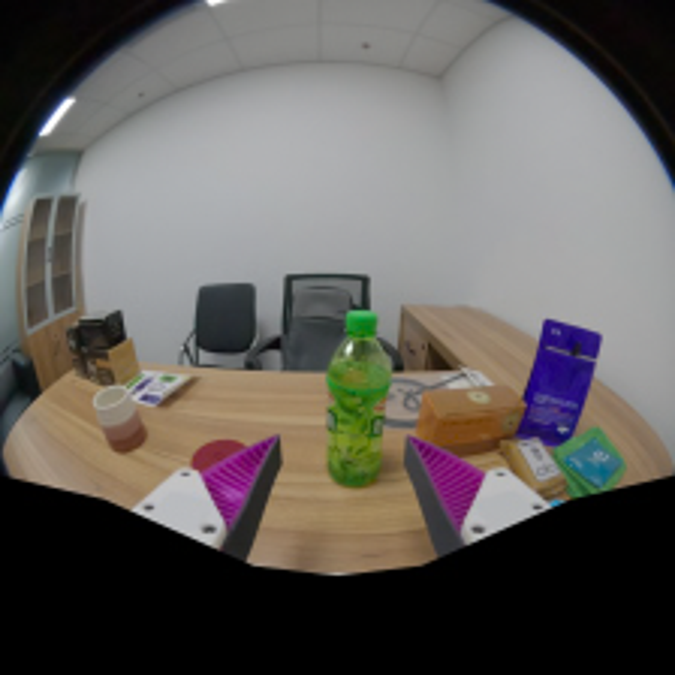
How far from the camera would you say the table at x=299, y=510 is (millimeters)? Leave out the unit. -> 266
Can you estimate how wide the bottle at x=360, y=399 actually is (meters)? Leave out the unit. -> 0.050
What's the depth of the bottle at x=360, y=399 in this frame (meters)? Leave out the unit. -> 0.243
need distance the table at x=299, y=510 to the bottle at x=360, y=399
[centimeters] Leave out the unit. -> 16.8
